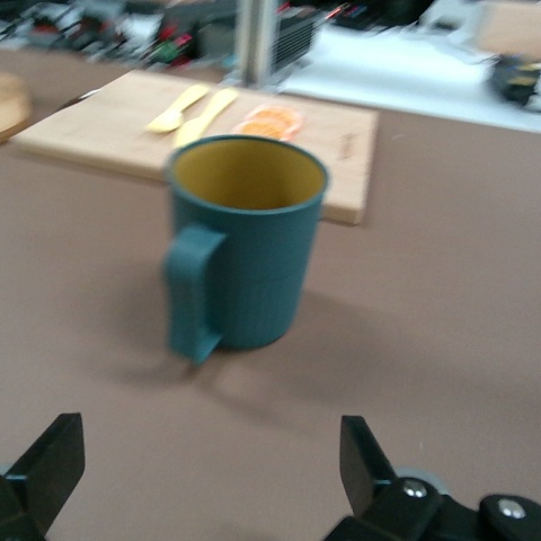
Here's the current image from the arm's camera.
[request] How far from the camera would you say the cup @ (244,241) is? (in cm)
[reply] approximately 20.3 cm
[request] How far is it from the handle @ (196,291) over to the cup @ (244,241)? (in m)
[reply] approximately 0.032 m
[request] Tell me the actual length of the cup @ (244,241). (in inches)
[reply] approximately 4.8 in
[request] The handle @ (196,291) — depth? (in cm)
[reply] approximately 20.0 cm
